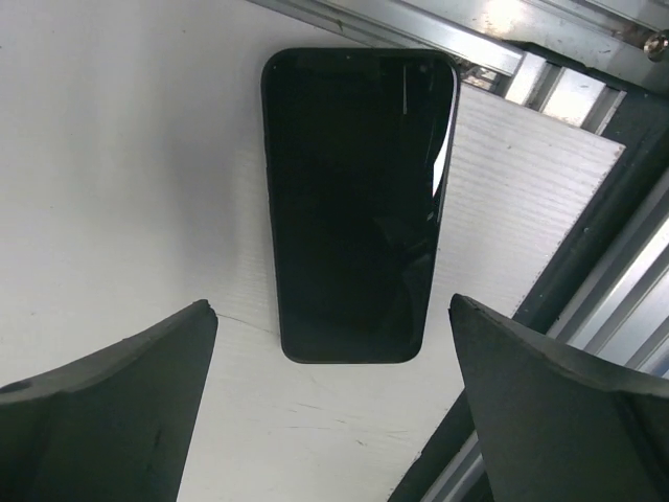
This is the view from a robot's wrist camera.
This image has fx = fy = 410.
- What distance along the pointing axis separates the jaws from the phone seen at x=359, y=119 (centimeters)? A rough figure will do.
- ~5 cm
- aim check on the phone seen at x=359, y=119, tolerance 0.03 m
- no
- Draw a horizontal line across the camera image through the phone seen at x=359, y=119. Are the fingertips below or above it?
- below
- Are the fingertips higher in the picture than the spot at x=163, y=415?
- yes
